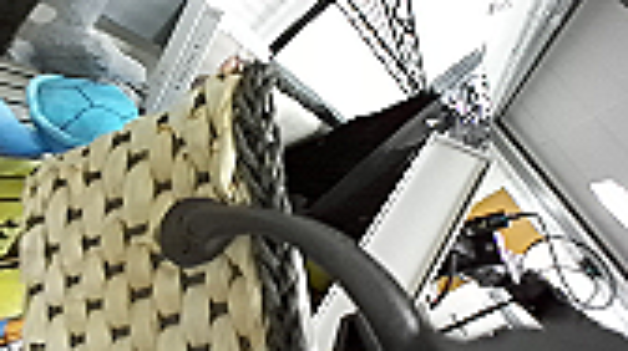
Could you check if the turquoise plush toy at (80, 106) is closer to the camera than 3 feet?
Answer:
yes
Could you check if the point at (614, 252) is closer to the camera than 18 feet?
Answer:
yes
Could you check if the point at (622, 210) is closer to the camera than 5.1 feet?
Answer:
no
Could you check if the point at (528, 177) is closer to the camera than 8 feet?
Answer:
no
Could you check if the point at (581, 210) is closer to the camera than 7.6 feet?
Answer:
no
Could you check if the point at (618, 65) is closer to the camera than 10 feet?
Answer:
yes
